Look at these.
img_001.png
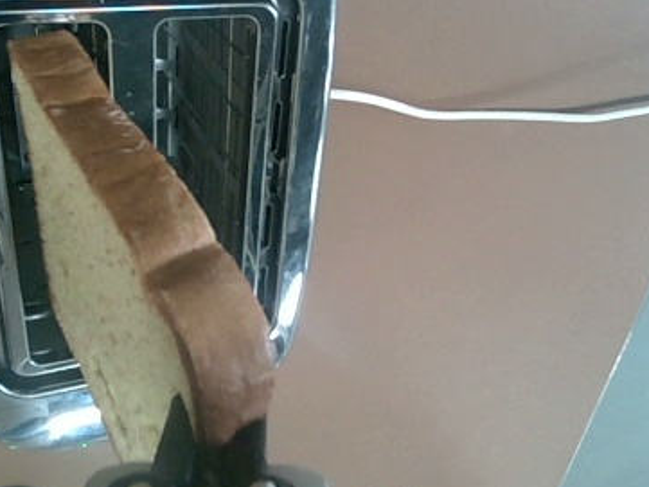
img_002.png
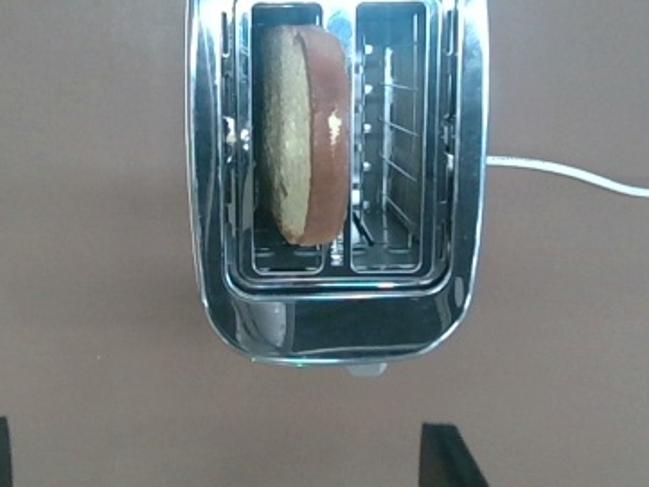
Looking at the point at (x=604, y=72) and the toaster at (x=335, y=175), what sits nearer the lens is the toaster at (x=335, y=175).
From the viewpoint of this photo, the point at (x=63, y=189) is 52.9 cm away.
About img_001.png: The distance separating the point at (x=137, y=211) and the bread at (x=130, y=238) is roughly 0.9 cm.
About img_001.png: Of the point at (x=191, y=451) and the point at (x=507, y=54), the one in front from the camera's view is the point at (x=191, y=451).
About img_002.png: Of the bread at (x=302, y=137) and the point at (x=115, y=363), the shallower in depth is the bread at (x=302, y=137).
